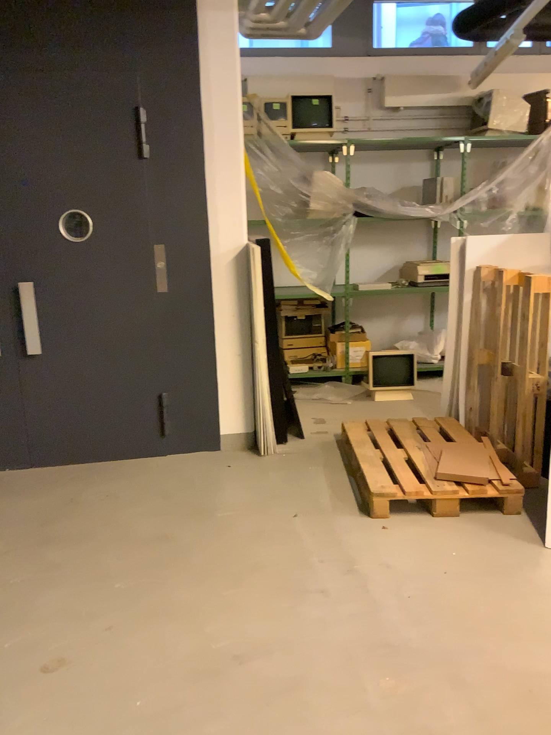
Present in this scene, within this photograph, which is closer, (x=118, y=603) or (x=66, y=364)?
(x=118, y=603)

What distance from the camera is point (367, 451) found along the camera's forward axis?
3.71 m

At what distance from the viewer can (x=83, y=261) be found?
12.5 feet

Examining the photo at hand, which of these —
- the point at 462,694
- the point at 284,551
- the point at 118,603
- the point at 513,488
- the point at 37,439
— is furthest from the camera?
the point at 37,439

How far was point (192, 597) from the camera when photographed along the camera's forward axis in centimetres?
257

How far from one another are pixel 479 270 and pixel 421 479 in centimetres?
141

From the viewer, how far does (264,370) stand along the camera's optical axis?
4.12 meters

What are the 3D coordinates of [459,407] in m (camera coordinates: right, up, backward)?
(1.32, -0.34, -4.36)

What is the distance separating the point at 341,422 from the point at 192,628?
227cm

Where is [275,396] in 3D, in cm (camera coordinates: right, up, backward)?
(1, -26, -428)

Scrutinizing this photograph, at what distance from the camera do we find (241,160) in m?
3.86

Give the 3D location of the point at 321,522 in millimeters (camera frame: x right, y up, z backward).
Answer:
(245, -847, -3174)

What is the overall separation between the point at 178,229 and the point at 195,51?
105cm

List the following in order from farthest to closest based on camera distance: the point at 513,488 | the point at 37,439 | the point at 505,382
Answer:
the point at 37,439
the point at 505,382
the point at 513,488

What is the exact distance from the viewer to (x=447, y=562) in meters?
2.75

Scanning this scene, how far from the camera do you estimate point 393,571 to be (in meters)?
2.70

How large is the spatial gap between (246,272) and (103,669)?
251 centimetres

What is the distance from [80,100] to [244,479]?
2469 millimetres

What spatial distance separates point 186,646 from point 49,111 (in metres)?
3.03

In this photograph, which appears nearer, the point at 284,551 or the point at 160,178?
the point at 284,551

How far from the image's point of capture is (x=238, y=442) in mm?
4289

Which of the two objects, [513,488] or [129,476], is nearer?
[513,488]

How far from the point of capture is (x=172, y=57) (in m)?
3.64
